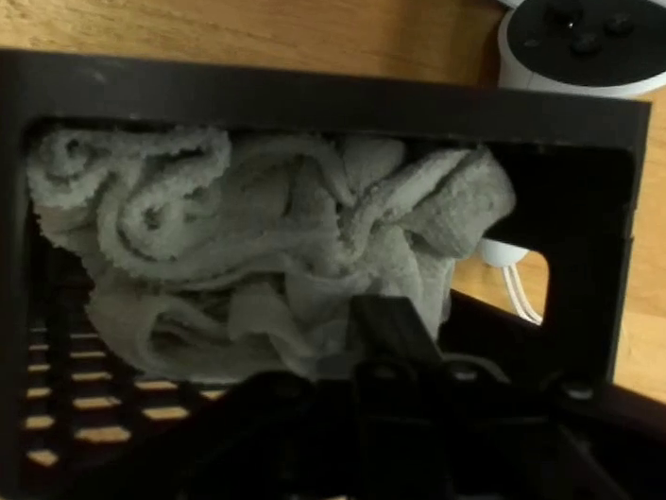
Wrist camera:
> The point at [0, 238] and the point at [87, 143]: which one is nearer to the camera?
The point at [0, 238].
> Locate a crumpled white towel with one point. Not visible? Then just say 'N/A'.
[255, 235]
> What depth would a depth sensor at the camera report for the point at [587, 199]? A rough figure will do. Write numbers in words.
Seventeen centimetres.
